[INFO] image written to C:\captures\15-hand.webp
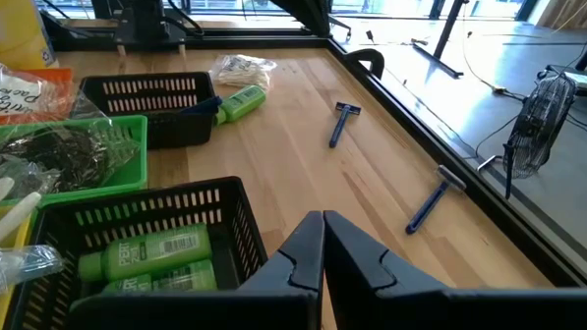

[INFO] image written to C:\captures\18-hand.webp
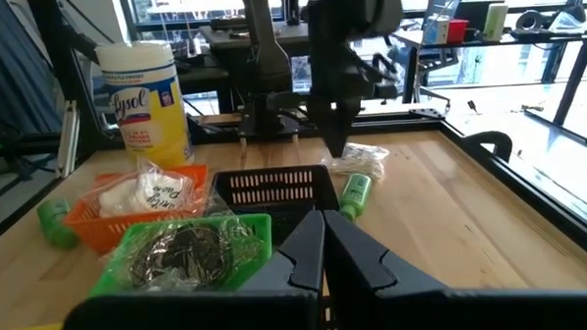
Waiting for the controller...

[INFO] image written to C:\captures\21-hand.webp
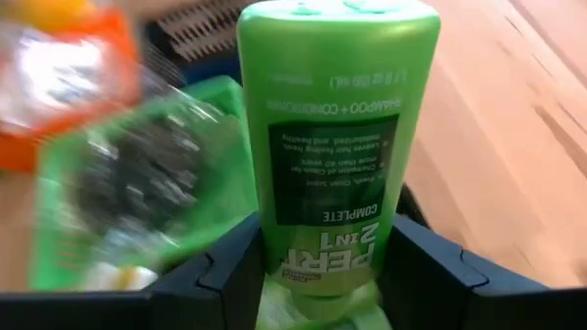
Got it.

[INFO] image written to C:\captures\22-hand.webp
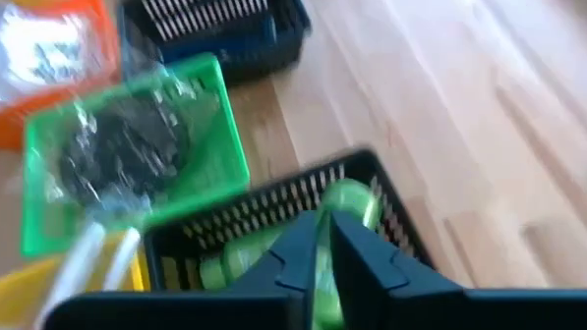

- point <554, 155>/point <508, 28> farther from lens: Point <508, 28>
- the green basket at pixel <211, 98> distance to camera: 0.26 metres
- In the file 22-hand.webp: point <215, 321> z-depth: 0.03 metres
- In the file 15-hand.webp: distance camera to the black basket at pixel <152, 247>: 0.25 metres
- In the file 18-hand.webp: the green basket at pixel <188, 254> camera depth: 0.32 metres
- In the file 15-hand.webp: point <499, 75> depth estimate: 2.97 metres
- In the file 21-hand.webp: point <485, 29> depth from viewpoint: 0.29 metres
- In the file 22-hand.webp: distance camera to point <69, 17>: 0.29 metres
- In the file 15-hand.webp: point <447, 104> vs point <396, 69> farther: Point <396, 69>
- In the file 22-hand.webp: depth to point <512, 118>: 0.26 metres
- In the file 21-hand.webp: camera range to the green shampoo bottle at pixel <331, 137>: 0.06 metres
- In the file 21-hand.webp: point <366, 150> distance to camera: 0.06 metres
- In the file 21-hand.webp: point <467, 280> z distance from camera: 0.06 metres
